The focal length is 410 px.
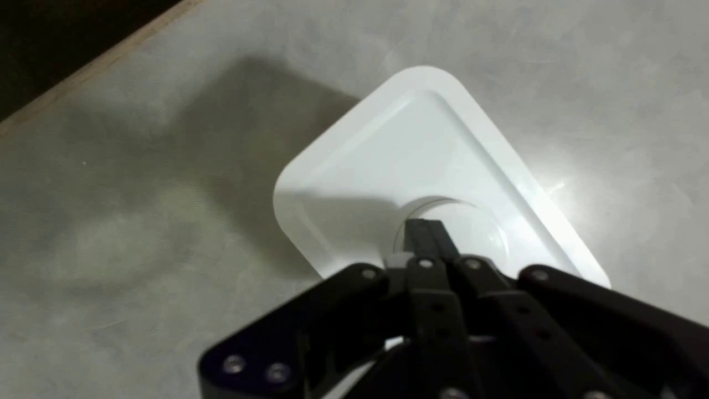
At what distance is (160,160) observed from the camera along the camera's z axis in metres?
0.334

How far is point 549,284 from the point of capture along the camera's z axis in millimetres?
116

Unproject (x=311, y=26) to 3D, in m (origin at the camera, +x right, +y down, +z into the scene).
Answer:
(-0.036, -0.139, 0.324)

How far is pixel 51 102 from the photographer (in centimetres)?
32.4

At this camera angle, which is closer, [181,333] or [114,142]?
[114,142]

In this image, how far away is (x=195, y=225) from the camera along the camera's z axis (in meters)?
0.343

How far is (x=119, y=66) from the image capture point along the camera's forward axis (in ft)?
1.055

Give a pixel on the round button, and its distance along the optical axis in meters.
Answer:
[477,230], 0.183 meters

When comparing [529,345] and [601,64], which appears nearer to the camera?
[529,345]

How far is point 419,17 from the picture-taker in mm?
326

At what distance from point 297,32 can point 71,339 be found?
325mm

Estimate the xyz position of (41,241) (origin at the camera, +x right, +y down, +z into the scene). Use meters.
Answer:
(-0.262, 0.034, 0.339)

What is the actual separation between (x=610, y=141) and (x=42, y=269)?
1.625 feet

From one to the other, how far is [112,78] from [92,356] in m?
0.239

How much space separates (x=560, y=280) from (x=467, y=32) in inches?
10.51

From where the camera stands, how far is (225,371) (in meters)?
0.083

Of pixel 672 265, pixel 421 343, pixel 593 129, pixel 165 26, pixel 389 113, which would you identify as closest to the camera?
pixel 421 343

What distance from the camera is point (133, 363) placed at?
1.179 ft
